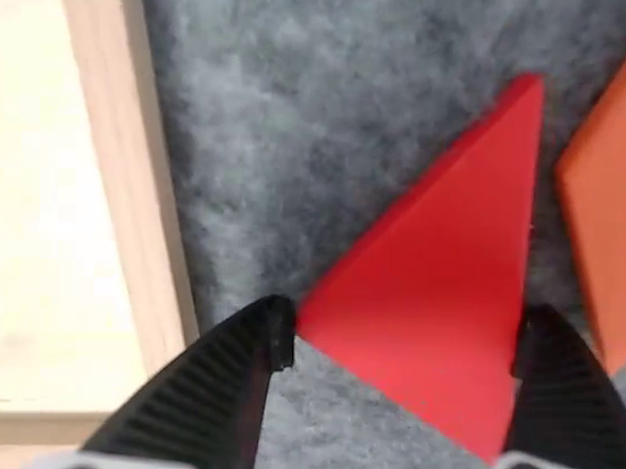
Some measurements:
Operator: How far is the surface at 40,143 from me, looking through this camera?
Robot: 10 centimeters
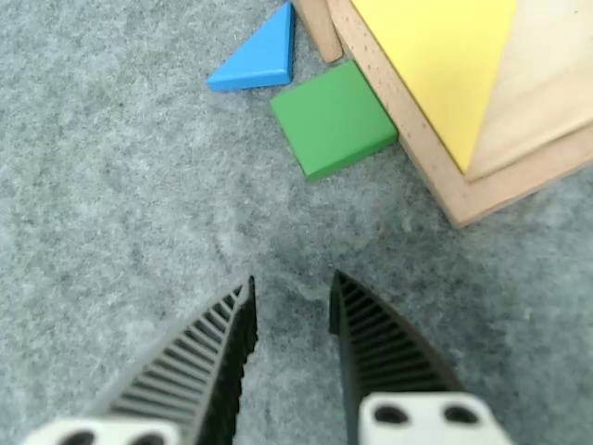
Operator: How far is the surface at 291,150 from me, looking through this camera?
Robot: 16 centimeters
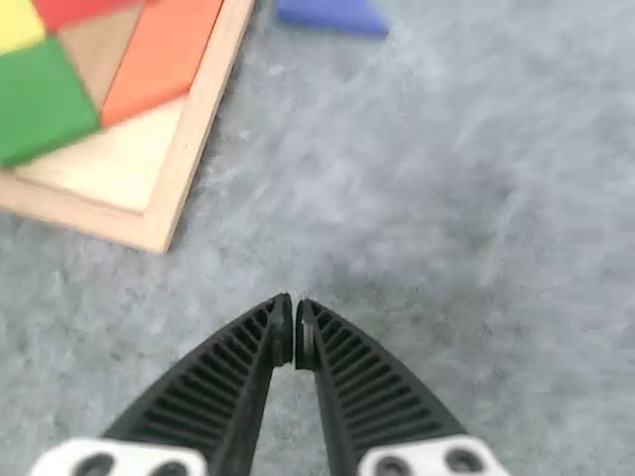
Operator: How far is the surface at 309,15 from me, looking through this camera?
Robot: 19 centimeters
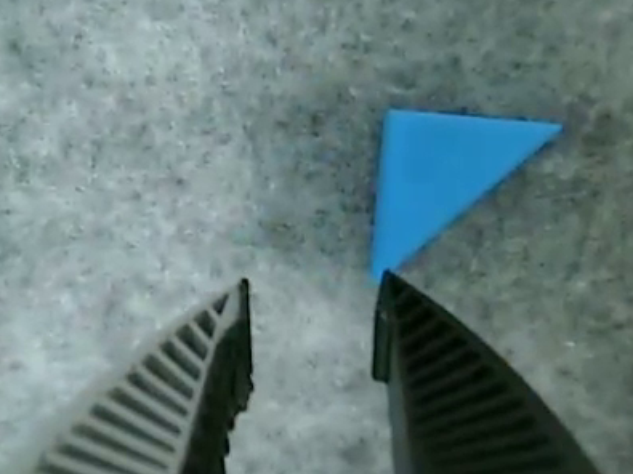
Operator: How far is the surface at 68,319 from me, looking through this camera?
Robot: 14 centimeters
